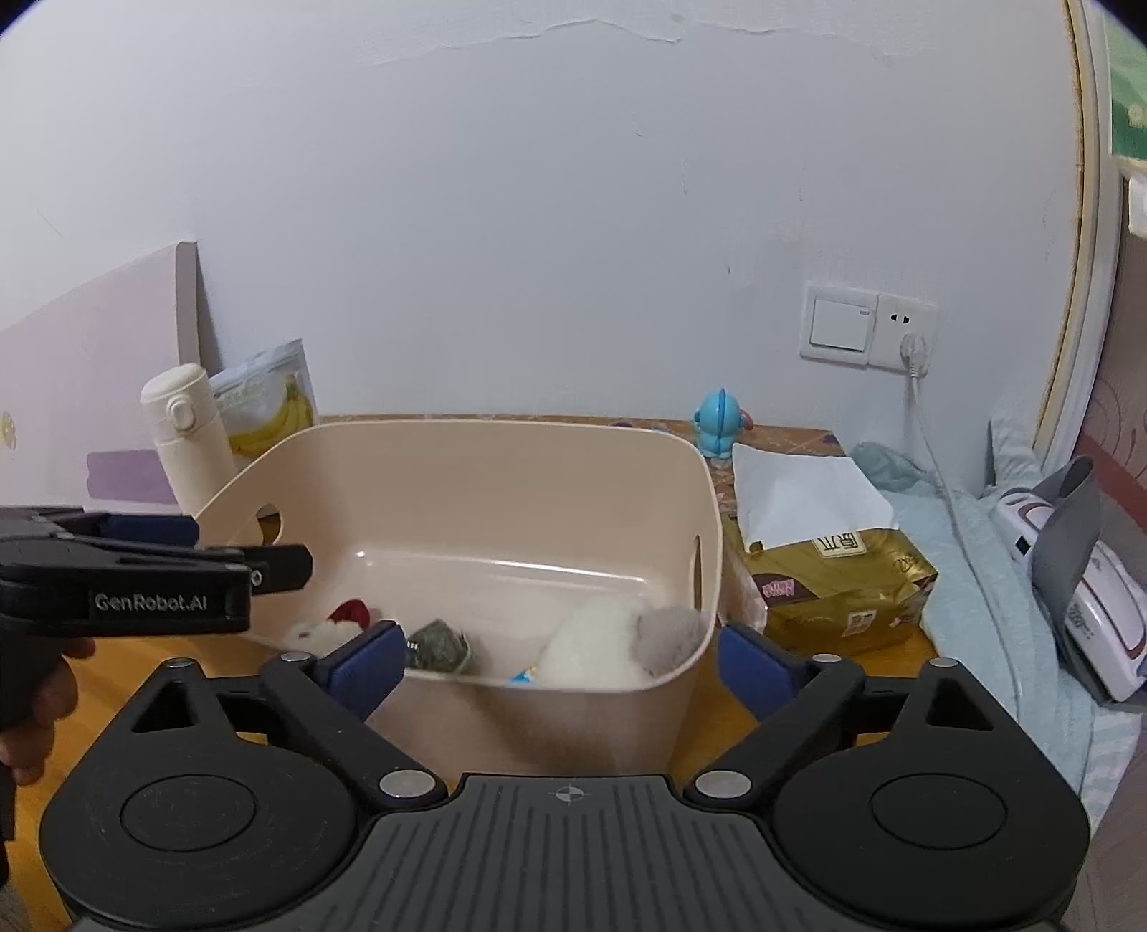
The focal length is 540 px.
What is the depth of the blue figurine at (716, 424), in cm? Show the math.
True size ≈ 4.7 cm
Edges: (697, 411), (735, 437)
Size in the image = √((735 - 697)² + (437 - 411)²) = 46 px
Distance from the camera = focal length × true size / size in the image = 540 × 4.7 / 46 = 55.2 cm
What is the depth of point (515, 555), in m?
0.402
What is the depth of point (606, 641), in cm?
21.9
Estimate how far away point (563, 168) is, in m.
0.479
